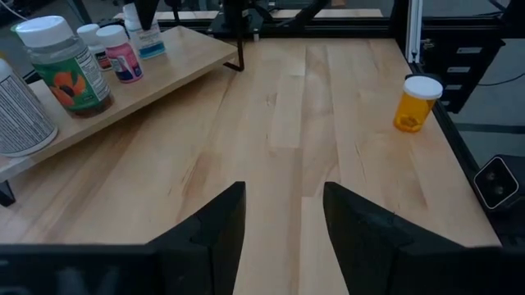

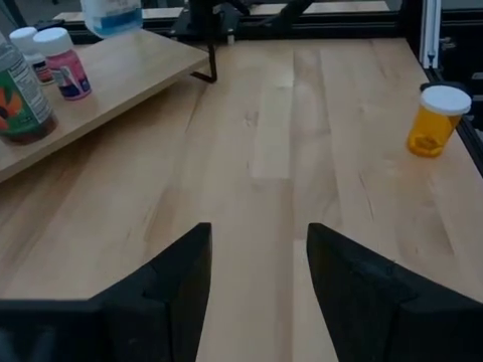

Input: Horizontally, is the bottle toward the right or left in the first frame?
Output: Left
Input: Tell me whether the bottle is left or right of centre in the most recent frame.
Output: Left
